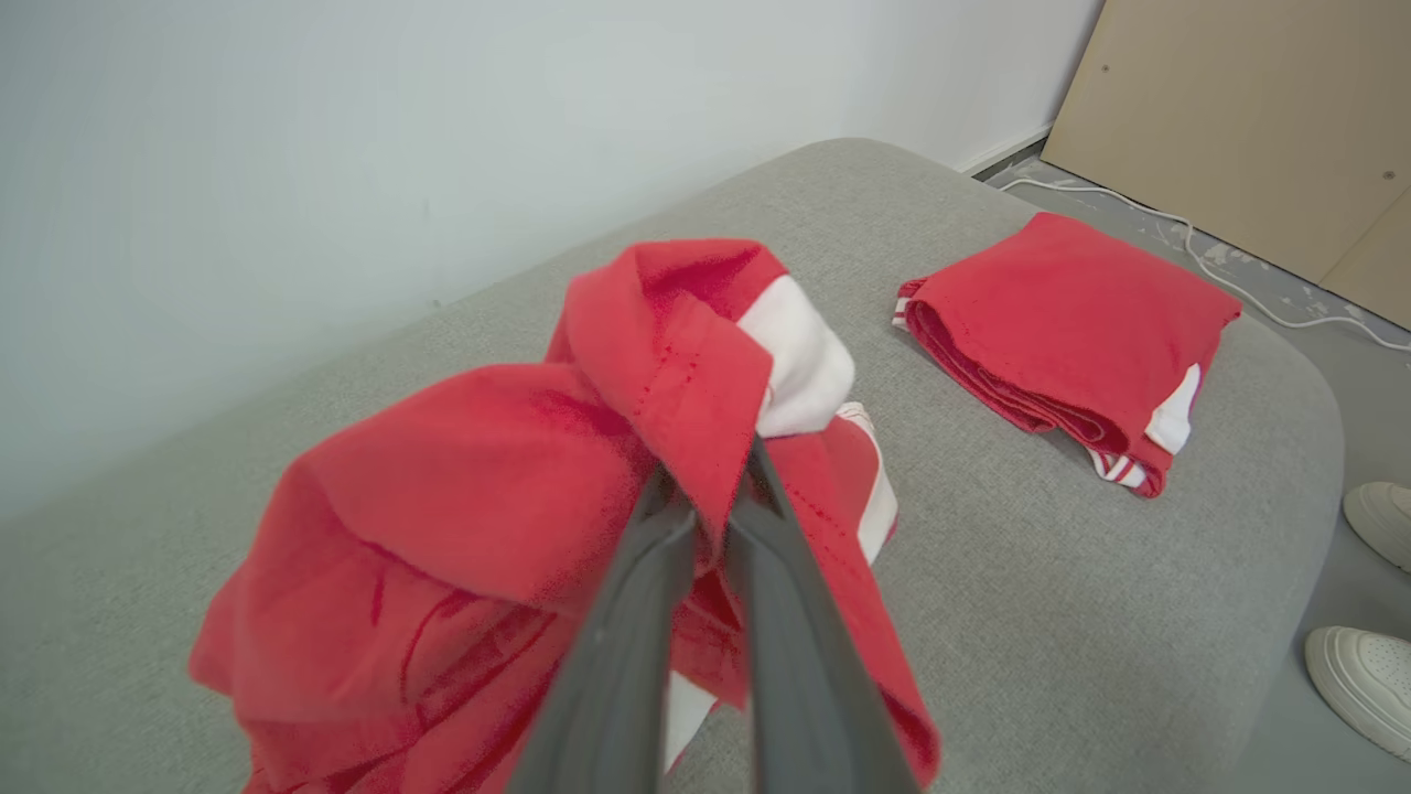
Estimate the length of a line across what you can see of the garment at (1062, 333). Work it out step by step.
True size ~ 15.9 cm
Edge pixels: (937, 272), (1195, 399)
Apparent size = sqrt((1195 - 937)**2 + (399 - 272)**2) = 288 px
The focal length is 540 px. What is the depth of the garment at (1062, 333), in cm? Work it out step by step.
Distance = focal length * true size / apparent size = 540 * 15.9 / 288 = 29.8 cm
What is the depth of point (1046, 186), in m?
1.136
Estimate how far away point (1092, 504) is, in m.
0.270
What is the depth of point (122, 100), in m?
0.303
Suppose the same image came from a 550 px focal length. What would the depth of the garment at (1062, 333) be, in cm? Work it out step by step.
Distance = focal length * true size / apparent size = 550 * 15.9 / 288 = 30.4 cm
